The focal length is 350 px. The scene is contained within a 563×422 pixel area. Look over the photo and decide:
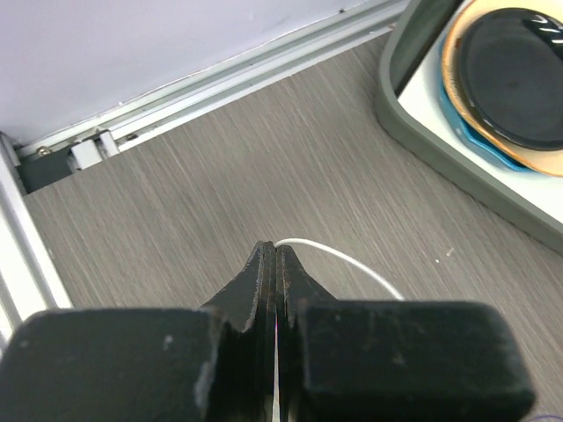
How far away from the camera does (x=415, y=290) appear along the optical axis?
337 mm

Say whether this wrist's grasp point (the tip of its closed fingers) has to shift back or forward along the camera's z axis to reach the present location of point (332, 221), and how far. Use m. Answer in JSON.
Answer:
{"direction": "forward", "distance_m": 0.192}

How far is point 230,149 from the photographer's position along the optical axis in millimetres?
344

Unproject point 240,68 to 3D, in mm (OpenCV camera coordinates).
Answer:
(-47, -164, 390)

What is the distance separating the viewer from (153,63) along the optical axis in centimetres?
35.4

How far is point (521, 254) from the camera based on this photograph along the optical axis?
358mm

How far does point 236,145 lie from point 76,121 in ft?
0.572

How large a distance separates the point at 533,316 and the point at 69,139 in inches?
20.01

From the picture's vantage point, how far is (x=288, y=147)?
1.153 feet

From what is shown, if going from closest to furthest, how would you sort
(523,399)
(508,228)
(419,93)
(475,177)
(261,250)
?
(523,399), (261,250), (475,177), (419,93), (508,228)

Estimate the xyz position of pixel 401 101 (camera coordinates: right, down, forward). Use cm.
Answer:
(11.7, -10.9, 33.6)

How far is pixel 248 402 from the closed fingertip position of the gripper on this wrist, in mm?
90

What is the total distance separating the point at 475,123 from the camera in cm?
31.0

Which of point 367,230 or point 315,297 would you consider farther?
point 367,230

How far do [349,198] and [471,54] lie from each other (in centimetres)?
17.5

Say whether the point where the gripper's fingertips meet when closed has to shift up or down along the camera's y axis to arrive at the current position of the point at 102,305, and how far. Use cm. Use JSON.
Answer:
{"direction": "down", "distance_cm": 6.3}

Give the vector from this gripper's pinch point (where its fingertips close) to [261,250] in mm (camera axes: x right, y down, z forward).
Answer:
(-5, -4, -13)

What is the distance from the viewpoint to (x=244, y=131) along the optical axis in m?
0.349

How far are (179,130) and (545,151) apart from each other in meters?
0.348

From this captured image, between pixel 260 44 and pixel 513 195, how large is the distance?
31.3 cm

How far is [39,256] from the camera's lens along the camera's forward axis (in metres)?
0.301

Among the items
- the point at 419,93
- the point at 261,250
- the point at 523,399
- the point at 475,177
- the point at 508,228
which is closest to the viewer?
the point at 523,399

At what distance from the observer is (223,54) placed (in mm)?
395

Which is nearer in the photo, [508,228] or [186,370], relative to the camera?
[186,370]

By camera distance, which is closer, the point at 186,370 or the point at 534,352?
the point at 186,370

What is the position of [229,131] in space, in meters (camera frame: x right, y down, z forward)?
(-0.053, -0.082, 0.347)

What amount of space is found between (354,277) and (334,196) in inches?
3.22
